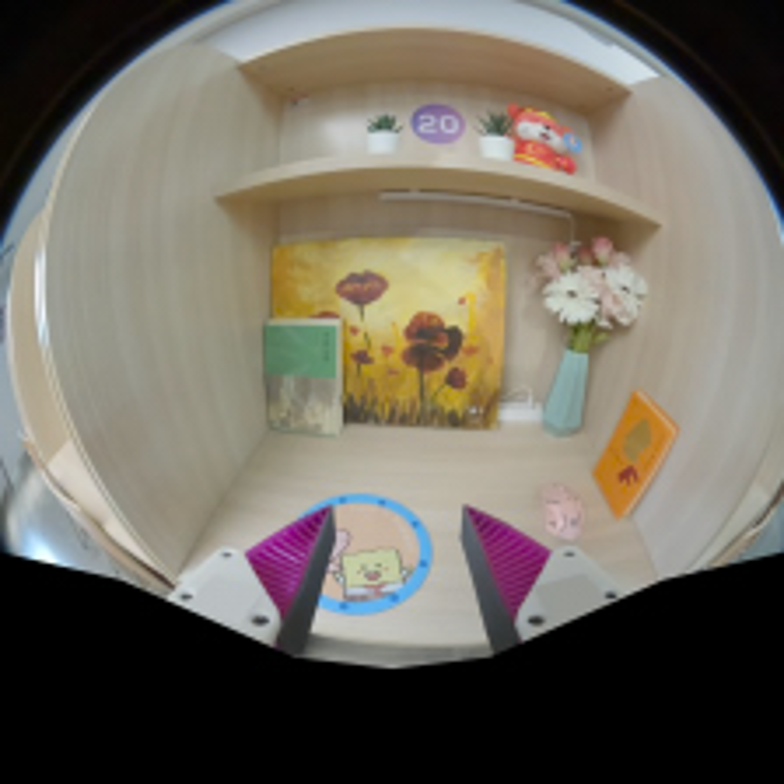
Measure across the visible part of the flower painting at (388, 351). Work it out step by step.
Physical size ≈ 38.2 cm
Edge pixels: (388, 239), (388, 421)
Size in pixels = 421 - 239 = 182 px
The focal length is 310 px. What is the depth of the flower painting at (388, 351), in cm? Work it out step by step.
Depth = focal length · physical size / size in pixels = 310 · 38.2 / 182 = 65.1 cm
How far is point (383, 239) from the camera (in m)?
0.559
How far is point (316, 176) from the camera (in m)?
0.356
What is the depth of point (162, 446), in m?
0.324
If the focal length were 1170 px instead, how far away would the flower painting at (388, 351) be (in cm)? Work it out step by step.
Depth = focal length · physical size / size in pixels = 1170 · 38.2 / 182 = 245.6 cm
